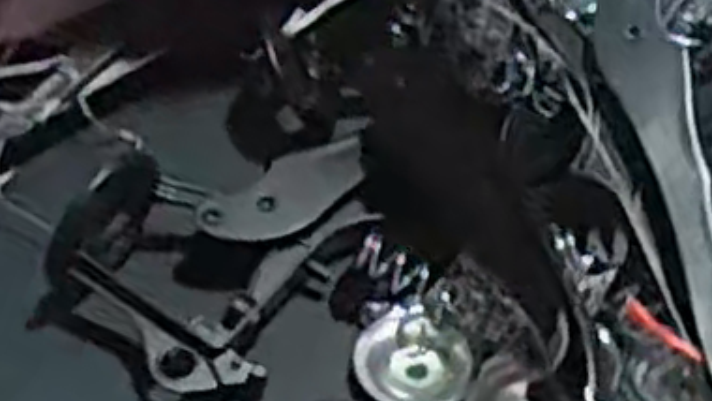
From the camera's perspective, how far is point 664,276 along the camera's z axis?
13.19 inches

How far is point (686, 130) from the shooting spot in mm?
347

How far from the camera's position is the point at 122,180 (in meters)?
0.389

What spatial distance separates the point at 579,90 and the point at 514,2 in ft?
0.118

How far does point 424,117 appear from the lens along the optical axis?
0.401m

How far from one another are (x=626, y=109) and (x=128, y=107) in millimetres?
174

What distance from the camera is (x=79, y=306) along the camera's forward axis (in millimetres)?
382

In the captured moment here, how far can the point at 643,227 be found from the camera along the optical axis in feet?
1.129

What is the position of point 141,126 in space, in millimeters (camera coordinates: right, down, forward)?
(-71, -25, 445)

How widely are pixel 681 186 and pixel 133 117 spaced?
7.56 inches

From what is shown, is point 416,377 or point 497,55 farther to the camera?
point 497,55

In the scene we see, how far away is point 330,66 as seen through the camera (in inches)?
16.80

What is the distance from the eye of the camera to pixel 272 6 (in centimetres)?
44.7

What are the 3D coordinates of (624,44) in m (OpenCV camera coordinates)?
(0.075, -0.044, 0.359)

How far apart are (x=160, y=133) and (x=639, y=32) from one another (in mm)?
171

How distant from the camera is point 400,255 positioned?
0.366 m

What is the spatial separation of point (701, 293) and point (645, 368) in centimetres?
3.1

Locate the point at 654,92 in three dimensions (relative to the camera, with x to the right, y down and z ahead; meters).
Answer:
(0.081, -0.029, 0.352)
